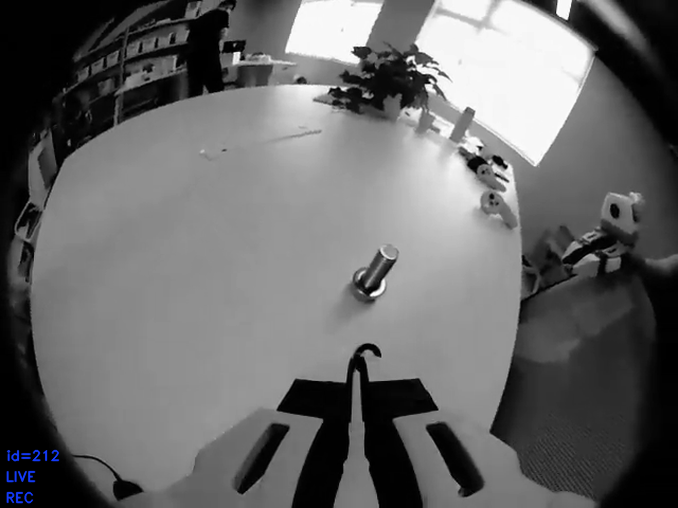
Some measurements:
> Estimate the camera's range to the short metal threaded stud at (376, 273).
21.2 centimetres.
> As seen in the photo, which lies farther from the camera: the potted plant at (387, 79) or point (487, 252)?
The potted plant at (387, 79).
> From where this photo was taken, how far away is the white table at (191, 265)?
19.8 centimetres.
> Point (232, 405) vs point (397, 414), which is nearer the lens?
Point (397, 414).
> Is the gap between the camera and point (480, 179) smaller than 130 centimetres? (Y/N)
Y.
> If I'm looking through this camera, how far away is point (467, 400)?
19.2 centimetres.
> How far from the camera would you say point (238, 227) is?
24.9 centimetres.
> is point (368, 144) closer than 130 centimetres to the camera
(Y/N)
Y.
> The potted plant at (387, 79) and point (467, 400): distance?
93.7 centimetres.
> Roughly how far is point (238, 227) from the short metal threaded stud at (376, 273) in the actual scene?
17.5 centimetres.
